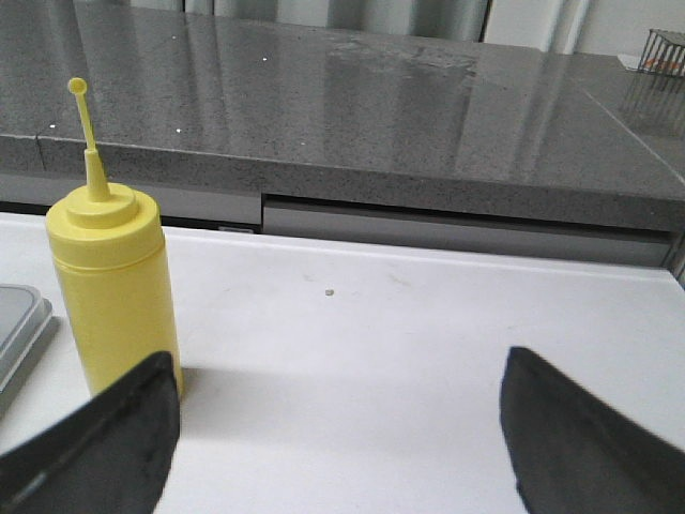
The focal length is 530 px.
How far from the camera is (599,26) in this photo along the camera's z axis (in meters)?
1.022

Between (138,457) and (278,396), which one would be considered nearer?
(138,457)

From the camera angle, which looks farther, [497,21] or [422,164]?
[497,21]

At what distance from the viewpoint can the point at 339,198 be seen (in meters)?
0.553

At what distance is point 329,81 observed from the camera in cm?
76.0

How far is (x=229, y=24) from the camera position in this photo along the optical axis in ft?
3.243

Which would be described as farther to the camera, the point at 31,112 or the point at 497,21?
the point at 497,21

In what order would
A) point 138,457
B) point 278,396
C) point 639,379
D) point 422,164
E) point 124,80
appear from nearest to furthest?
point 138,457 → point 278,396 → point 639,379 → point 422,164 → point 124,80

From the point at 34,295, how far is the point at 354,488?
0.293m

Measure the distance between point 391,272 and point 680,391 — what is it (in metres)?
0.272

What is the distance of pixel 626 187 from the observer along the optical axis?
21.54 inches

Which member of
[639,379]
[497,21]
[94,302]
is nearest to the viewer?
[94,302]

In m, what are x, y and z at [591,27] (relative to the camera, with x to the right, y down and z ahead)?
(0.485, -0.418, 1.023)

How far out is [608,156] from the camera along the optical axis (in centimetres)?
61.5

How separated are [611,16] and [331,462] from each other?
101.6 cm

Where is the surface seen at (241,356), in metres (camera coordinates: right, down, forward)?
(-0.082, 0.093, 0.440)

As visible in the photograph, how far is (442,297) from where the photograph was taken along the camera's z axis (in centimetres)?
52.5

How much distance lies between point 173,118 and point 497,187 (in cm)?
36.3

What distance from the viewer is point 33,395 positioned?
39.0cm

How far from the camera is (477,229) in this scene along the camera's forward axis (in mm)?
585

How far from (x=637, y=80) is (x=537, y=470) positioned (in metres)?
0.987

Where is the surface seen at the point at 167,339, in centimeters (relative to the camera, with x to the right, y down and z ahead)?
(-11.4, 6.4, 35.3)

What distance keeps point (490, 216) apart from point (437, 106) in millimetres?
202
